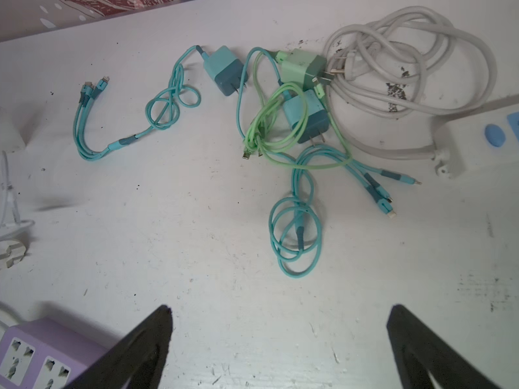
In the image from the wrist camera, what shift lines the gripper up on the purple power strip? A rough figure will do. left 242 millimetres, down 149 millimetres
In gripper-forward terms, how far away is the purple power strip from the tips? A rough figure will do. 79 millimetres
